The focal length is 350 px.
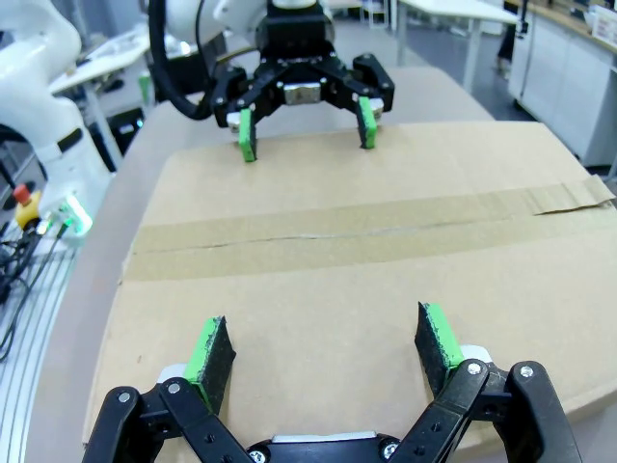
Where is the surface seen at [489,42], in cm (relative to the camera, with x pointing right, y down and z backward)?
(221.6, -243.8, -343.5)

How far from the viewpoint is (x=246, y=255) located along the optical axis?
192 mm

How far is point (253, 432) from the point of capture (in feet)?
0.40

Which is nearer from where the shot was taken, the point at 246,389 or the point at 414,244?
the point at 246,389

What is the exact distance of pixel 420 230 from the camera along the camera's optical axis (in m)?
0.19

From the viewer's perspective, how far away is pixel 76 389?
0.808 feet

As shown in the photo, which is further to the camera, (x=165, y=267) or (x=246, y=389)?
(x=165, y=267)

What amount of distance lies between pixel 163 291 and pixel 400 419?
0.14 m

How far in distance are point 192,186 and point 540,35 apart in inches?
94.86

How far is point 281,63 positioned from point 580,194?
26.4 cm

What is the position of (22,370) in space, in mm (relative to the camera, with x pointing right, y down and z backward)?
(-466, 210, -407)

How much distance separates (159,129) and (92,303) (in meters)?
0.36

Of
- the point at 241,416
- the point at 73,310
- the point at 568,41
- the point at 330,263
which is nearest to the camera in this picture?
the point at 241,416

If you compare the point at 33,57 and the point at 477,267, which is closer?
the point at 477,267

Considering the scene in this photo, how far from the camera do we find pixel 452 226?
7.60 inches

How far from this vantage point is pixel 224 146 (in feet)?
0.92

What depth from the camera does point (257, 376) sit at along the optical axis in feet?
0.46

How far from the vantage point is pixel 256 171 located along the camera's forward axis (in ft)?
0.81

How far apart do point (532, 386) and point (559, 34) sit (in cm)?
230.7

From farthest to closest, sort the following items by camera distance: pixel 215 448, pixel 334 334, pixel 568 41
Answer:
pixel 568 41 > pixel 334 334 > pixel 215 448

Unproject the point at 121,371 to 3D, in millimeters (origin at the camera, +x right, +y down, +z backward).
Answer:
(-89, 62, -144)

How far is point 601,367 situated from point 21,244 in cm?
87.0

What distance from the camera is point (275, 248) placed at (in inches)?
7.64
